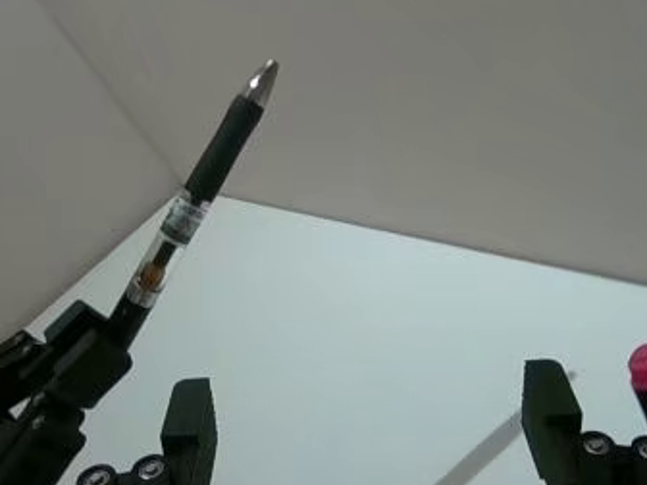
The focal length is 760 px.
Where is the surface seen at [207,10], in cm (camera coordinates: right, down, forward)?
(-8.9, -17.7, 56.6)

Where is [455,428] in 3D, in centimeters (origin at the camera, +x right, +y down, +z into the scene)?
(7.4, 10.3, 43.3)

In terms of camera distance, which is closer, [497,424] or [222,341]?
[497,424]

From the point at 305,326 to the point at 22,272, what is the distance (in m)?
0.465

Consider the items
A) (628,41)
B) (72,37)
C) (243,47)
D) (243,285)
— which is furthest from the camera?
(72,37)

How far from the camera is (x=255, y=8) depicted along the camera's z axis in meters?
0.512

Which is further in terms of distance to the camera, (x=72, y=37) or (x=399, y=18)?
(x=72, y=37)

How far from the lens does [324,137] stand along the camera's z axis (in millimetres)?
582

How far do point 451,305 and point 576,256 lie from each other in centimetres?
8.9

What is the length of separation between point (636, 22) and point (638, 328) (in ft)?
0.577

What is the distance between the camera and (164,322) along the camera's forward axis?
0.703 m

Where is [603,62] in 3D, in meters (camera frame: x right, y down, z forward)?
(0.126, -0.081, 0.330)

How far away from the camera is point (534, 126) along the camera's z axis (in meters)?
0.397

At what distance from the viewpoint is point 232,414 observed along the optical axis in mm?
563

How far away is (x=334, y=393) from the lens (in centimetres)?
51.1

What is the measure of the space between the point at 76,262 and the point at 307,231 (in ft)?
1.282

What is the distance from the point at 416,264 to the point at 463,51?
0.640ft

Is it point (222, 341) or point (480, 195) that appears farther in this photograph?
point (222, 341)

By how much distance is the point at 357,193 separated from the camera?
61.2cm

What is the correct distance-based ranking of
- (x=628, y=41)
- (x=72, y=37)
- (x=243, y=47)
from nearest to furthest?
(x=628, y=41) < (x=243, y=47) < (x=72, y=37)

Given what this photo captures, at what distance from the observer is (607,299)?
0.432 metres

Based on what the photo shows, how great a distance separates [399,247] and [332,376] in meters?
0.113

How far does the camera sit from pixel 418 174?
0.520 m
